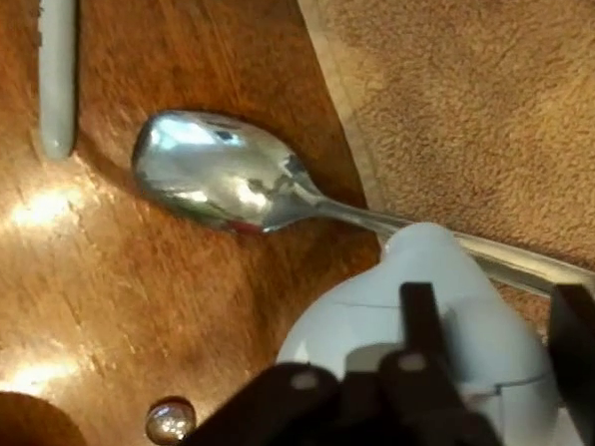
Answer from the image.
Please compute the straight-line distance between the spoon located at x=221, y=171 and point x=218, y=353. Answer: Approximately 7.1cm.
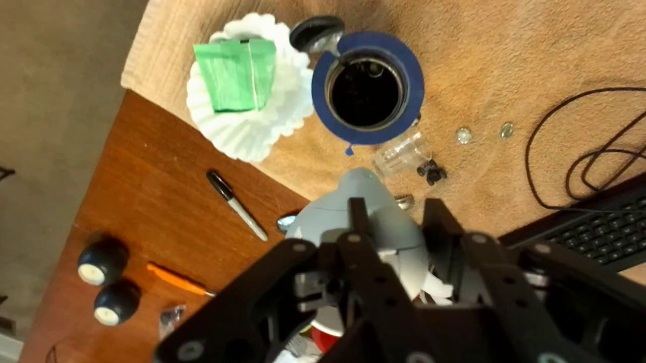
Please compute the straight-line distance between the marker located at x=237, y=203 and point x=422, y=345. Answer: Approximately 49.0cm.
